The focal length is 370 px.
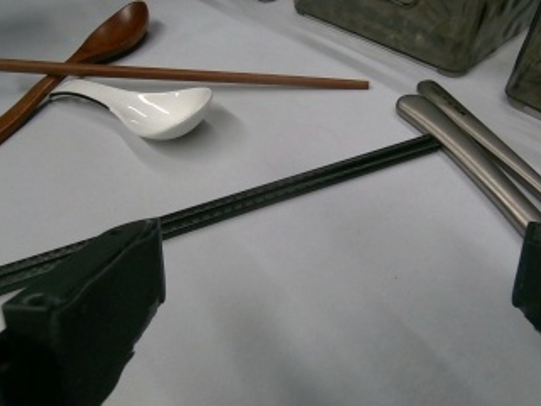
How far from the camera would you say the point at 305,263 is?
148 millimetres

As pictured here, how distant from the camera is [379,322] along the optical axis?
0.127m

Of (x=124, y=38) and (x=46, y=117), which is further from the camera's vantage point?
(x=124, y=38)

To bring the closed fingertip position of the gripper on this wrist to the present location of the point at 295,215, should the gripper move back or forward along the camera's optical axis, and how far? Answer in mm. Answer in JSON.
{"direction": "forward", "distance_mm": 52}

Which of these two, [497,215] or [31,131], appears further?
[31,131]

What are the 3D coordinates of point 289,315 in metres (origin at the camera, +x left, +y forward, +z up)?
(-0.007, 0.135, -0.041)

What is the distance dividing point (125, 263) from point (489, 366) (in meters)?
0.114

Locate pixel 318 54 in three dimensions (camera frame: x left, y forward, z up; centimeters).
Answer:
(-3.2, 24.3, 9.9)

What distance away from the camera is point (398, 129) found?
187 mm

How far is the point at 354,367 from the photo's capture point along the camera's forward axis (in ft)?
0.392

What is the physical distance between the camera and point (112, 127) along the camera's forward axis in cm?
22.7

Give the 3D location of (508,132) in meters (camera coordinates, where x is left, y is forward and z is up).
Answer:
(-0.118, 0.173, 0.035)

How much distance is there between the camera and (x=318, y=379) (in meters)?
0.119

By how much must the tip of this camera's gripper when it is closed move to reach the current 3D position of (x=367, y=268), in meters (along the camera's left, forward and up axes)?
(-0.020, 0.030, -0.019)

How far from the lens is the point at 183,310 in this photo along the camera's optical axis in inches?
5.67

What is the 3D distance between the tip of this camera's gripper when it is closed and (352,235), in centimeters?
4.4

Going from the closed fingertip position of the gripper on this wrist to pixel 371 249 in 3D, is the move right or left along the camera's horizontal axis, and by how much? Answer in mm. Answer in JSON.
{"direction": "right", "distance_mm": 23}

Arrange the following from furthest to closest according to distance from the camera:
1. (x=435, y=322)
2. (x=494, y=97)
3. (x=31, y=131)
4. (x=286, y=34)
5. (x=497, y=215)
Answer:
(x=286, y=34)
(x=31, y=131)
(x=494, y=97)
(x=497, y=215)
(x=435, y=322)

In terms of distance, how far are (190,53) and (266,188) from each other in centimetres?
15.1

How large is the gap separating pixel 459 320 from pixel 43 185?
0.209m

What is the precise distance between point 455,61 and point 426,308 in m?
0.147

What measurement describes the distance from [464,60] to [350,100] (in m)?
0.068

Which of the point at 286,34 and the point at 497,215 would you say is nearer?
the point at 497,215

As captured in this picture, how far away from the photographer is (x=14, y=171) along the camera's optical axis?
0.216 metres

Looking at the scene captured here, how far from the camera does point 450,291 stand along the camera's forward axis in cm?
12.9

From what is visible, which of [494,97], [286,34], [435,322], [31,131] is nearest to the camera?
[435,322]
